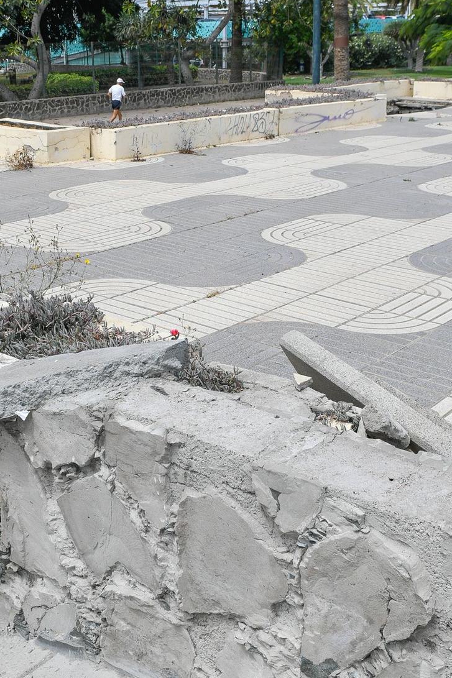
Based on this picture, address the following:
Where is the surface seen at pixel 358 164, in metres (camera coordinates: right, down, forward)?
(2.31, -3.05, 16.50)

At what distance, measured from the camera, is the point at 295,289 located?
8810 mm

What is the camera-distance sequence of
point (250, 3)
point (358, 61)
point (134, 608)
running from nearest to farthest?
1. point (134, 608)
2. point (250, 3)
3. point (358, 61)

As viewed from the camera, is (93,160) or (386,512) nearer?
(386,512)

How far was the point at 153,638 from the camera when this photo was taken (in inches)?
124

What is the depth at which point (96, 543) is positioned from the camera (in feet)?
10.5

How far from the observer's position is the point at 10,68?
30128 mm

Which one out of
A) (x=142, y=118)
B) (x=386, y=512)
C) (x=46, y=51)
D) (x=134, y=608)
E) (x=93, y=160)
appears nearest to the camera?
(x=386, y=512)

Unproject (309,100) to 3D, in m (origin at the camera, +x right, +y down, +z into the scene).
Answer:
(2.02, -5.79, 22.92)

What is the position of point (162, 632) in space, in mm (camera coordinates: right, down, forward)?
(-206, 950, 3110)

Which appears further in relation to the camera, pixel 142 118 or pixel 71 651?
pixel 142 118

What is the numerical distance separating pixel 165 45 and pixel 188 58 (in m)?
1.21

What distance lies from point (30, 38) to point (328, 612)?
2329 cm

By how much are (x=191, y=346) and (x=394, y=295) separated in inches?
182

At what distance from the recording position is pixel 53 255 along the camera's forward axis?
968cm

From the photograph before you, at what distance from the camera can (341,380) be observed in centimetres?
390

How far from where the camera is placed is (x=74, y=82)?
31.0 meters

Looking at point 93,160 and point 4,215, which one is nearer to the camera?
point 4,215

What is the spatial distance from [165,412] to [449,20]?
31.9 meters

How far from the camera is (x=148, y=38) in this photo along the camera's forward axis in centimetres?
3070

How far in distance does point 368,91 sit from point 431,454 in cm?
2405

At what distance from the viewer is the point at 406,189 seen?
1393cm

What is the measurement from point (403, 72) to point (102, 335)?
42488mm
